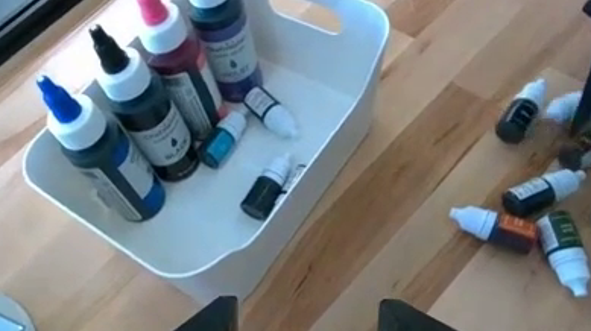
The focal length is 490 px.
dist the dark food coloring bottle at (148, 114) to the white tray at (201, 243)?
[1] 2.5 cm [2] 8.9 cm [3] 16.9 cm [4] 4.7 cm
[2]
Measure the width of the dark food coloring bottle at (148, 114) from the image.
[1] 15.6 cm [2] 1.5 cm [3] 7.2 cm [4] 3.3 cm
[4]
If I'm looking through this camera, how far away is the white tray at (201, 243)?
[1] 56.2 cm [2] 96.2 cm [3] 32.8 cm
[3]
